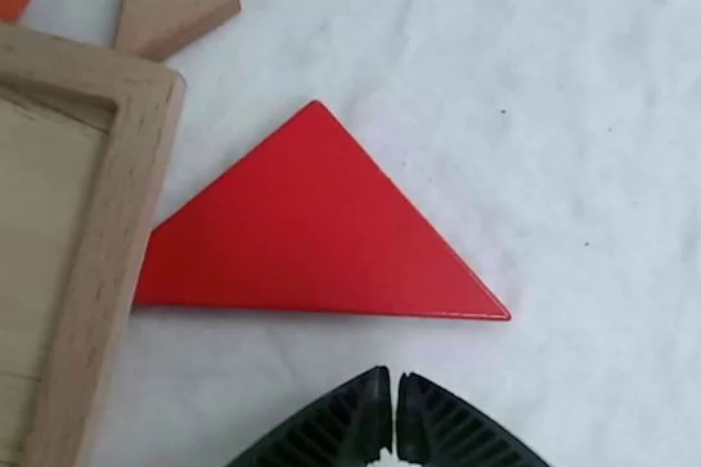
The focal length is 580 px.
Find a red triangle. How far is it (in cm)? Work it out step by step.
Location: (304, 229)
Endpoints: (322, 310), (330, 112)
Size in the image = √((330 - 322)² + (310 - 112)²) = 198 px
Actual size ≈ 4.5 cm
Distance from the camera = focal length × actual size / size in the image = 580 × 4.5 / 198 = 13.2 cm
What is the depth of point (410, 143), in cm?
14.4
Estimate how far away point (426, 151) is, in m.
0.144
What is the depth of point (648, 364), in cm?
14.9
